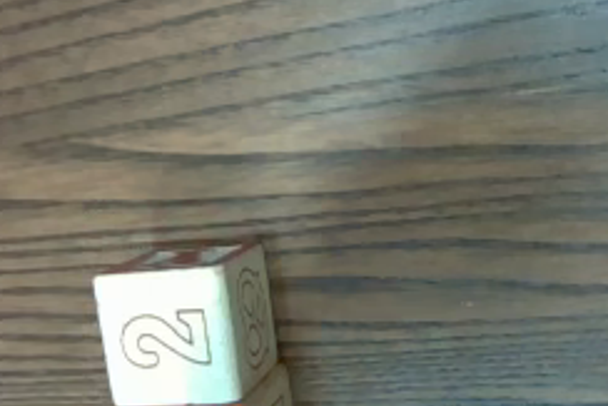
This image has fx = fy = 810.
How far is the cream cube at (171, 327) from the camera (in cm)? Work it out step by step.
Actual size ≈ 3.7 cm
Edges: (103, 337), (269, 315)
Size in pixels = √((269 − 103)² + (337 − 315)²) = 167 px
Depth = focal length × actual size ÷ size in pixels = 810 × 3.7 ÷ 167 = 17.9 cm
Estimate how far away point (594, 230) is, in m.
0.185
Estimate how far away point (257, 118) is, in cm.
19.3
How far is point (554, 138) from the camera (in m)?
0.182
